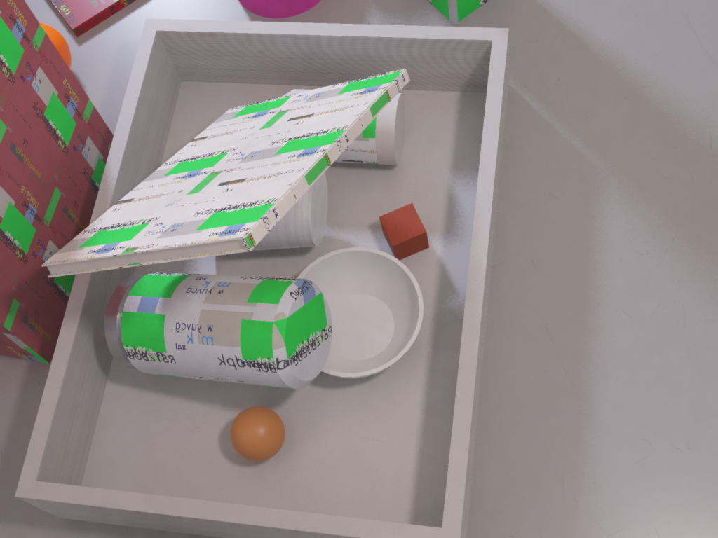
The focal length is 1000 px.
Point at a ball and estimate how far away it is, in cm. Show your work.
Location: (257, 433)
Edges: (238, 453), (277, 414)
Span in the image = √((277 - 238)² + (453 - 414)²) = 55 px
Actual span ≈ 3.8 cm
Depth = focal length × actual span / span in the image = 1000 × 3.8 / 55 = 69.1 cm
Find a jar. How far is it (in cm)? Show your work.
Location: (221, 328)
Edges: (105, 314), (331, 337)
Span in the image = √((331 - 105)² + (337 - 314)²) = 227 px
Actual span ≈ 16.5 cm
Depth = focal length × actual span / span in the image = 1000 × 16.5 / 227 = 72.7 cm
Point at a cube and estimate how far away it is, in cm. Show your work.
Location: (404, 232)
Edges: (395, 210), (414, 253)
Span in the image = √((414 - 395)² + (253 - 210)²) = 47 px
Actual span ≈ 3.7 cm
Depth = focal length × actual span / span in the image = 1000 × 3.7 / 47 = 78.7 cm
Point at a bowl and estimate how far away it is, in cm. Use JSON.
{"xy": [367, 309], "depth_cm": 77.5}
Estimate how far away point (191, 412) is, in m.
0.763
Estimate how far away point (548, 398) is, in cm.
73.3
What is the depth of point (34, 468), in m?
0.684
